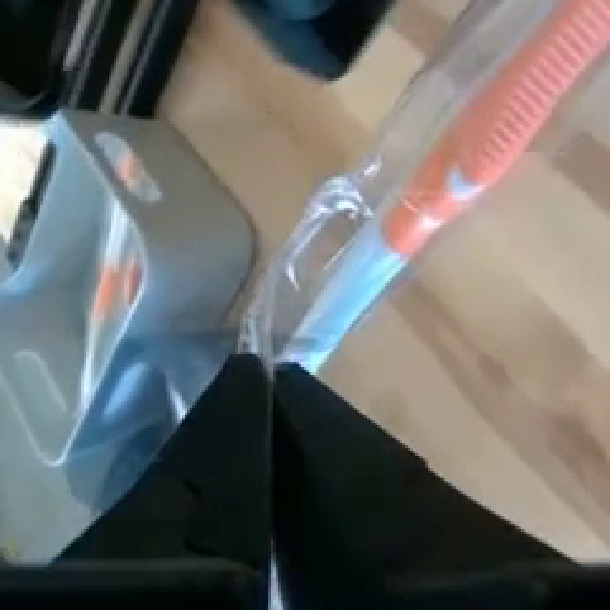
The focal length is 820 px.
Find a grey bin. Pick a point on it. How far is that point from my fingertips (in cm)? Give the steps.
Where the fingertips would meet: at (265, 394), depth ~ 11.0 cm
Grey bin: at (135, 183), depth ~ 43.3 cm
Forward = object depth - fingertip depth = 43.3 - 11.0 = 32.3 cm
Right of the fingertips ~ -3.8 cm
Down from the fingertips ~ -5.5 cm
Straight-line distance = sqrt(forward**2 + right**2 + down**2) = sqrt(32.3**2 + (-3.8)**2 + (-5.5)**2) = 33.0 cm
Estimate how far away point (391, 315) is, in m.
0.387
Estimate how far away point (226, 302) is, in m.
0.462
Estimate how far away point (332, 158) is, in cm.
40.6
